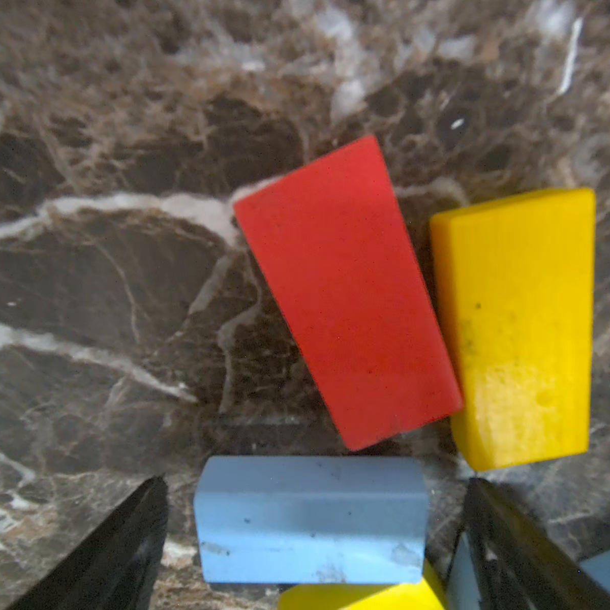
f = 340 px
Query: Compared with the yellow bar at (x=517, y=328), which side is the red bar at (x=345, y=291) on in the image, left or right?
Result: left
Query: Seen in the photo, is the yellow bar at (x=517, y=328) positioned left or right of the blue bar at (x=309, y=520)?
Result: right
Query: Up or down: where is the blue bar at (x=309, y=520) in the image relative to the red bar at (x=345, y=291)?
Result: down
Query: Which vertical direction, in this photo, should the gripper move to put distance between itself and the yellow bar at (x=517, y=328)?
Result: down
